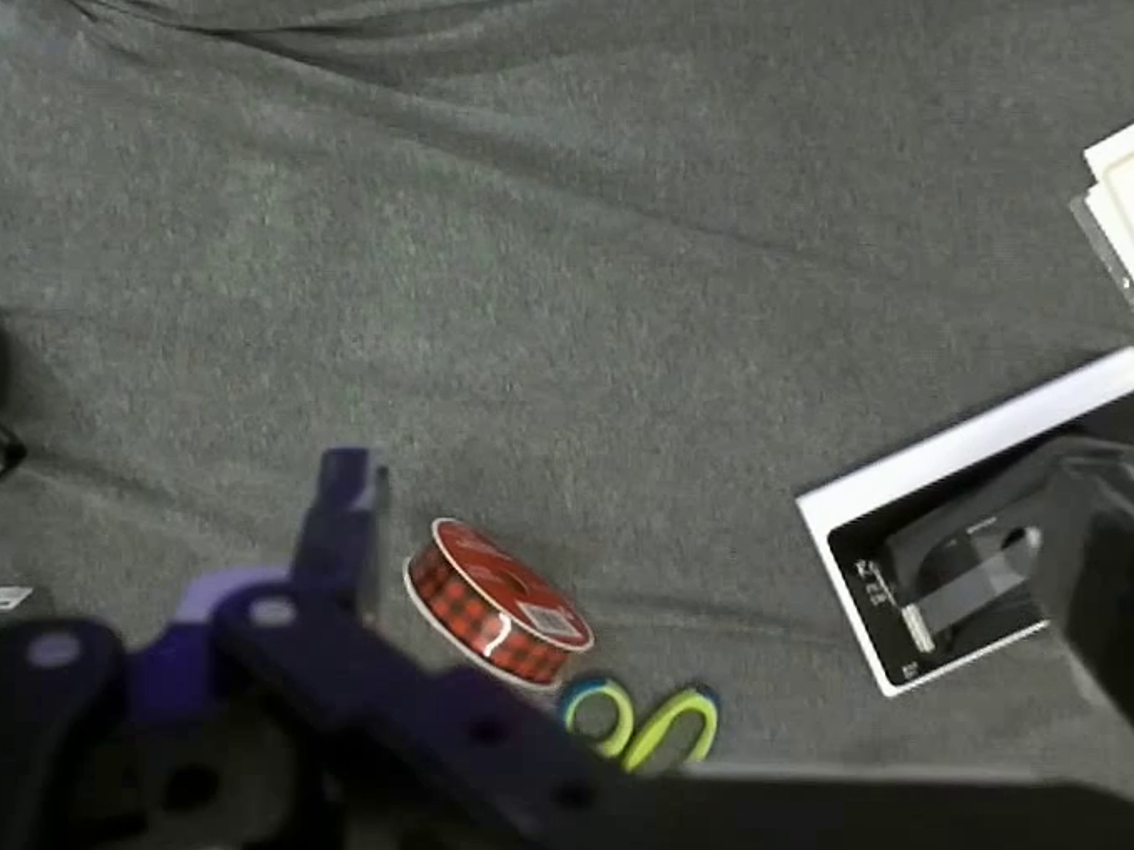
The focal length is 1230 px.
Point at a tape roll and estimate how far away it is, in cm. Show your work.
Pixel: (491, 605)
Edges: (420, 549), (566, 666)
Apparent size = sqrt((566 - 420)^2 + (666 - 549)^2) = 187 px
Real size ≈ 8.9 cm
Depth = focal length * real size / apparent size = 1230 * 8.9 / 187 = 58.5 cm
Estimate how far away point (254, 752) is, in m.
0.113
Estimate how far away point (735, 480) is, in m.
0.659
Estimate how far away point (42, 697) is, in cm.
10.0
